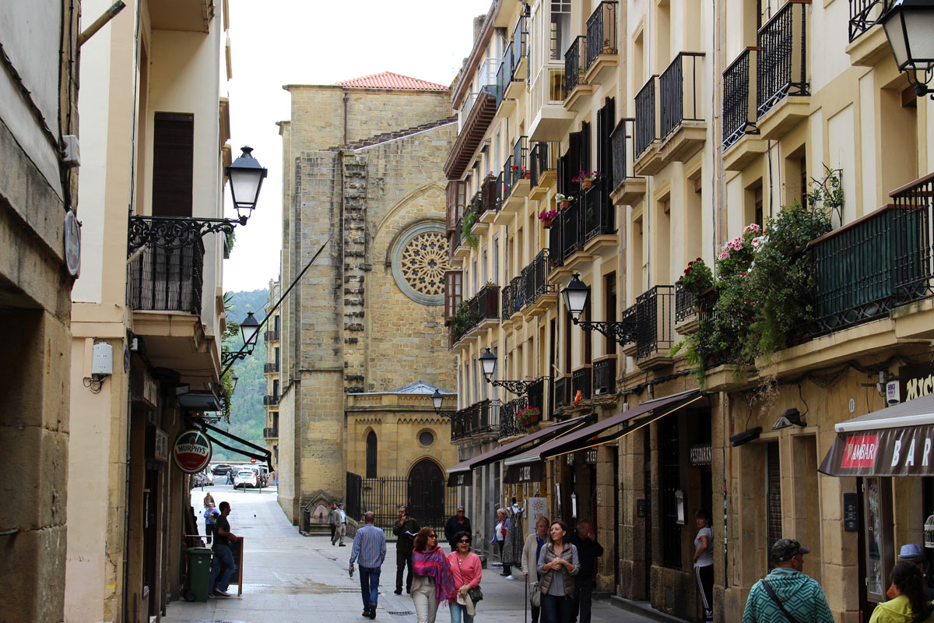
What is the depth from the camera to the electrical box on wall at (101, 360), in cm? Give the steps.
Edges: (102, 341), (101, 374)
Actual size parallel to the image plane ~ 32.3 cm
Apparent size = sqrt((102 - 101)**2 + (374 - 341)**2) = 33 px
Focal length ~ 1310 px
Distance = focal length * actual size / apparent size = 1310 * 32.3 / 33 = 1282.2 cm
